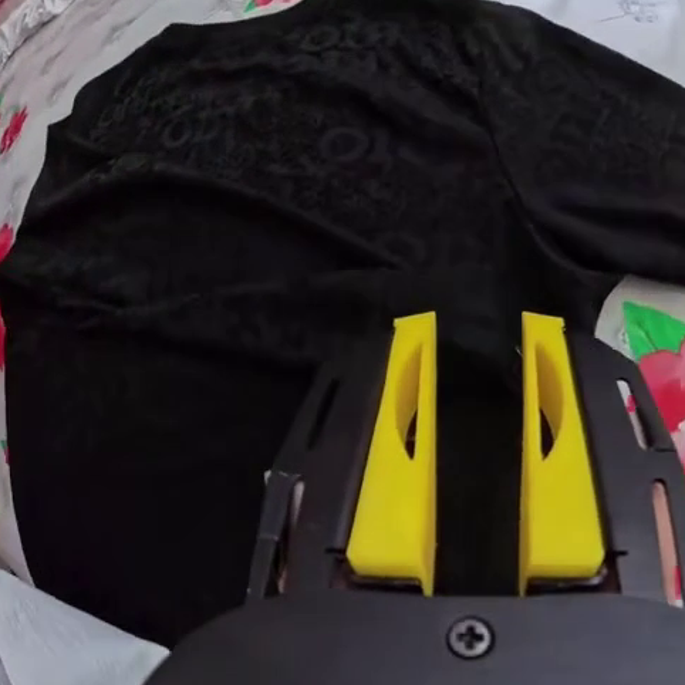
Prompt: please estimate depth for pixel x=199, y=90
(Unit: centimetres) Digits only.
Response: 28.6

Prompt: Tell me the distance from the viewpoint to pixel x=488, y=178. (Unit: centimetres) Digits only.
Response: 20.6

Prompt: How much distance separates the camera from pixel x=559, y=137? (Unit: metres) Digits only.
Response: 0.194

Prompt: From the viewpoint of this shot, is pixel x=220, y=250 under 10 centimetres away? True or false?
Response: false

